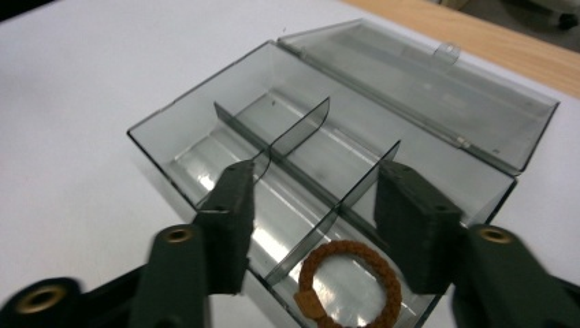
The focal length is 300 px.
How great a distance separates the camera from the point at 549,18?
1316 mm

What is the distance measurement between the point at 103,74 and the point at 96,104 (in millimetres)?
42

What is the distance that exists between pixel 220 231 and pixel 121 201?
0.166 meters

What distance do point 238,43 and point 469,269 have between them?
0.289 m

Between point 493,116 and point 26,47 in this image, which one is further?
point 26,47

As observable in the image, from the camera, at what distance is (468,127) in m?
0.214

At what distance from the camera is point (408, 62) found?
0.857 ft

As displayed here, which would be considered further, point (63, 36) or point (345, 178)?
point (63, 36)

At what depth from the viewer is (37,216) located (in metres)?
0.200

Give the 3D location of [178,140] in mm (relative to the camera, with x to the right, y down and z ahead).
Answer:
(-79, -18, 213)

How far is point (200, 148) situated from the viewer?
223 mm

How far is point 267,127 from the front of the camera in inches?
9.05

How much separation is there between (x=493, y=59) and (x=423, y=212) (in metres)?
0.296

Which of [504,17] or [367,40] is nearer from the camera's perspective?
[367,40]

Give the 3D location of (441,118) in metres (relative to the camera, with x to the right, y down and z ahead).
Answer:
(0.115, -0.035, 0.224)

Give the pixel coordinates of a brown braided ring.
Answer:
(350, 283)

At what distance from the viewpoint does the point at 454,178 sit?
0.173 m

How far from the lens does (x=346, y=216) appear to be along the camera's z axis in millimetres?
172
